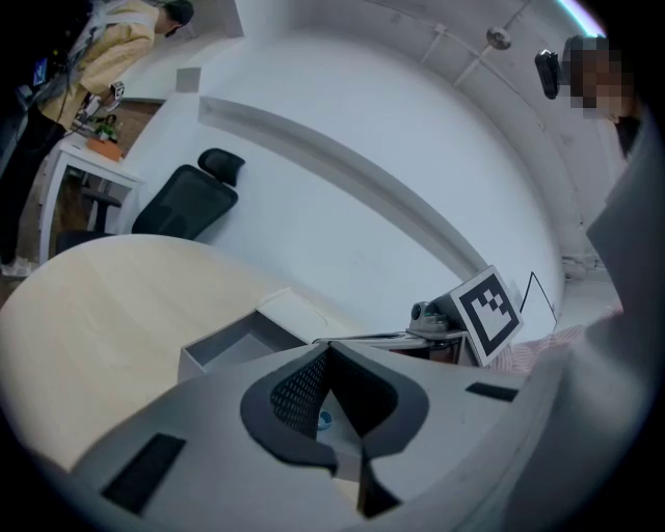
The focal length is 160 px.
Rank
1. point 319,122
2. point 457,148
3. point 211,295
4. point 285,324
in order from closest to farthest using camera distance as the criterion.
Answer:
point 285,324, point 211,295, point 319,122, point 457,148

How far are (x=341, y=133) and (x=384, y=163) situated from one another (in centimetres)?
29.1

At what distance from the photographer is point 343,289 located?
2.973 feet

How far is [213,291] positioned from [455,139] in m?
1.595

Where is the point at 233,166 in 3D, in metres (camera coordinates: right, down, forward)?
(-0.597, -0.584, 0.776)

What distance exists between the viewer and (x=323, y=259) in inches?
35.21

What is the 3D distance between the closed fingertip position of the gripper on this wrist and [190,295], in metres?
0.299

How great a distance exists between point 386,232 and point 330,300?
0.524 metres

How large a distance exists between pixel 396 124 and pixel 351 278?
39.73 inches

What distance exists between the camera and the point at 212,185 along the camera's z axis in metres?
0.772

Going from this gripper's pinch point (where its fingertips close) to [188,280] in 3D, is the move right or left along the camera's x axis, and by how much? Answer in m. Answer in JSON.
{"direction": "left", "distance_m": 0.315}

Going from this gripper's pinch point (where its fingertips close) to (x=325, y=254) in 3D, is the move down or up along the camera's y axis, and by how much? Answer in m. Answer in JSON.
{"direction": "up", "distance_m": 0.102}

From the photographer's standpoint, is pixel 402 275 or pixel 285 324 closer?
pixel 285 324

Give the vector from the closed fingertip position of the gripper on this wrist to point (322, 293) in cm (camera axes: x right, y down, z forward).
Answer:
(-5.9, 12.8, 79.3)

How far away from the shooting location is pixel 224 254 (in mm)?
597

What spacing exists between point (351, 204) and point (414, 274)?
585mm

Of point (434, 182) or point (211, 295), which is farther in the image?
point (434, 182)

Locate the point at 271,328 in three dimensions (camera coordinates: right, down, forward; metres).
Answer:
(-0.087, 0.097, 0.210)

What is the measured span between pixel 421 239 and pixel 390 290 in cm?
38.5

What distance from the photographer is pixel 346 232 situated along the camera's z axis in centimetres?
89.4

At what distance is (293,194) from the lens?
871 millimetres

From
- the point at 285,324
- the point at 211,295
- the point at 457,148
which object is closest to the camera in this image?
the point at 285,324

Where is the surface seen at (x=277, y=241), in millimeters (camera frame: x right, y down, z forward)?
(-310, -121, 879)

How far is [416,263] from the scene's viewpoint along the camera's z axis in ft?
3.024

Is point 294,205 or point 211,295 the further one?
point 294,205

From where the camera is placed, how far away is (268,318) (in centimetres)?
20.4

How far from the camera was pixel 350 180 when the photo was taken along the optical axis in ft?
2.898
